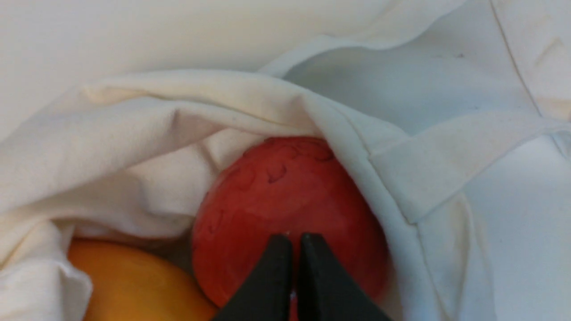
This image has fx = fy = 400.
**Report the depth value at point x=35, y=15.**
189 millimetres

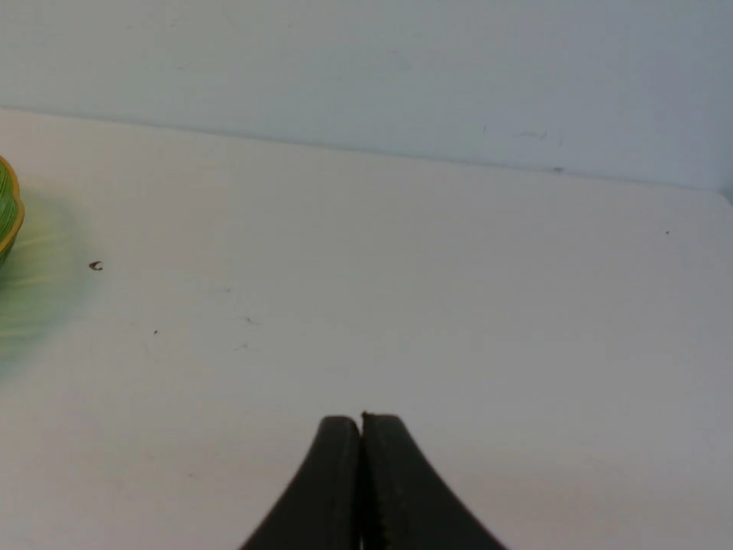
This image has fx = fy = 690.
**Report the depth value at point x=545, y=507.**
305 millimetres

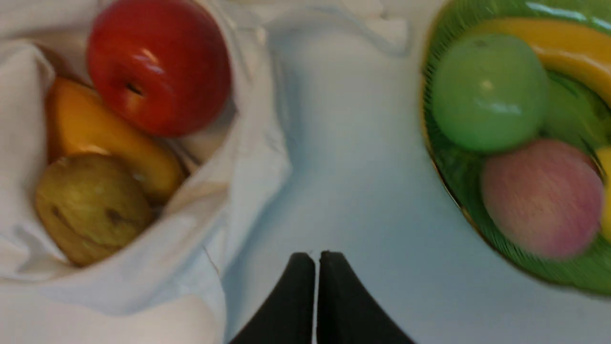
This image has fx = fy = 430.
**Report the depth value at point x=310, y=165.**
334 millimetres

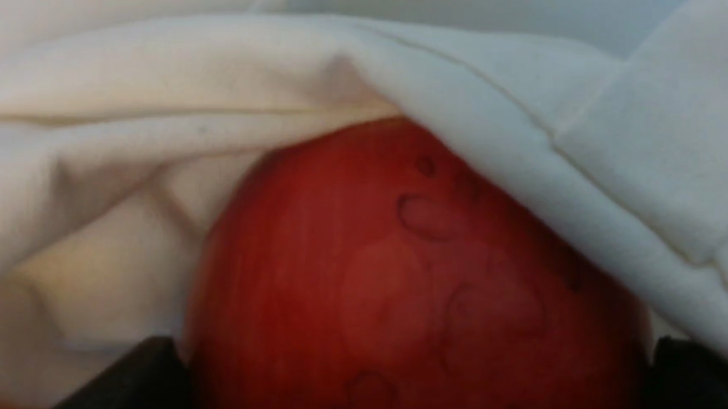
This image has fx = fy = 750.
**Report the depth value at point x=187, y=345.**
116 millimetres

